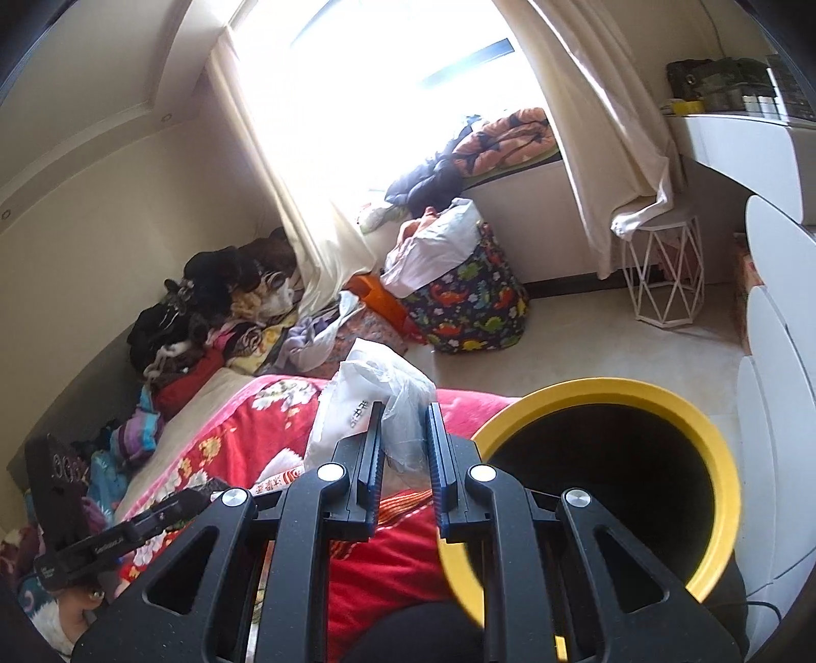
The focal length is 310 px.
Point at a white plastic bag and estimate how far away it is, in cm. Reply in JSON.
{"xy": [440, 247], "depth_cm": 113.2}
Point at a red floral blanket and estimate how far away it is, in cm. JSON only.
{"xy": [386, 574], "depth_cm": 24.3}
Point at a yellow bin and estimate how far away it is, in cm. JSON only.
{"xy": [625, 440], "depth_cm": 26.5}
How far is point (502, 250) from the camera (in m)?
1.311
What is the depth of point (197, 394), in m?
1.332
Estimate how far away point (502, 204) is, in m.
1.289
